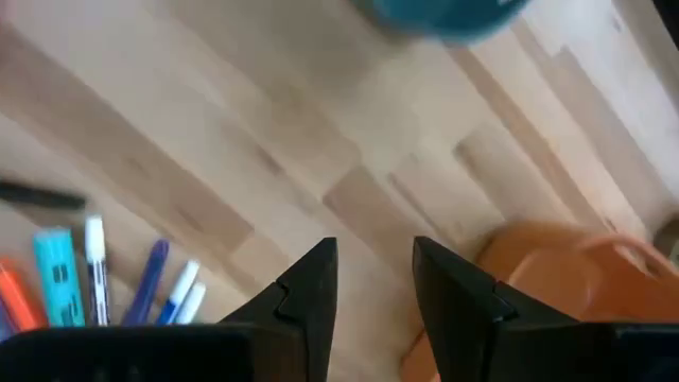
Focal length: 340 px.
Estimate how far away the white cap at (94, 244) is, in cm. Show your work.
Real size ≈ 2.9 cm
Endpoints: (94, 215), (94, 261)
Size in the image = 261 - 215 = 46 px
Depth = focal length * real size / size in the image = 340 * 2.9 / 46 = 21.4 cm
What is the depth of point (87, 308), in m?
0.227
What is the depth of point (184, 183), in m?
0.222
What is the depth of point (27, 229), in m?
0.210
